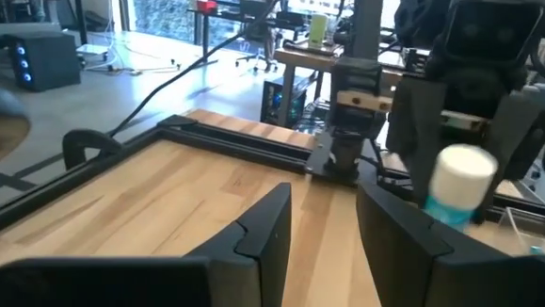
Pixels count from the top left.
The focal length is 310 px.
(1) Tell me how much farther the gripper must advance to line up with the white cap located at x=465, y=164.
Solution: Around 2.6 centimeters.
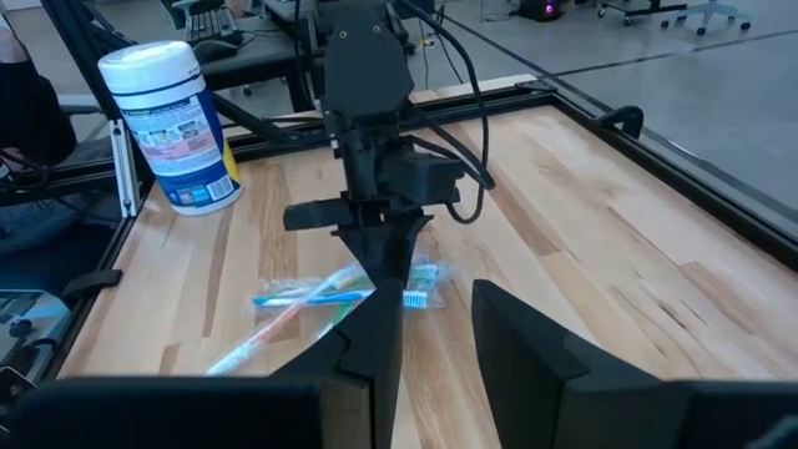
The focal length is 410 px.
(2) Tell me how much farther the gripper must advance to line up with the toothbrush located at x=344, y=276.
Solution: Around 27.3 centimeters.
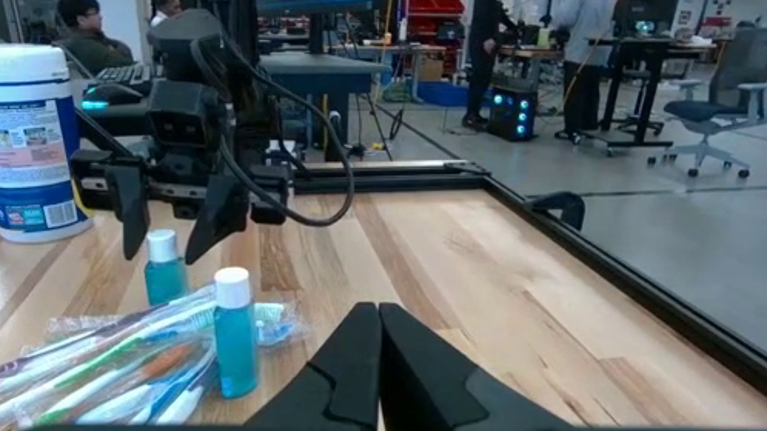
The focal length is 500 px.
(3) Tell me how much farther the gripper must advance to line up with the white cap located at x=231, y=279.
Solution: Around 20.0 centimeters.
